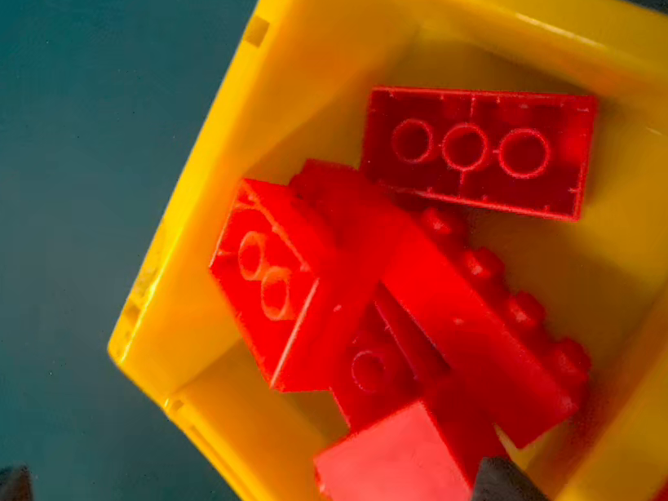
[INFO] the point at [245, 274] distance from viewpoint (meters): 0.152
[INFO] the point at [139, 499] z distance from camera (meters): 0.271
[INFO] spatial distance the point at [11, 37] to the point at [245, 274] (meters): 0.270
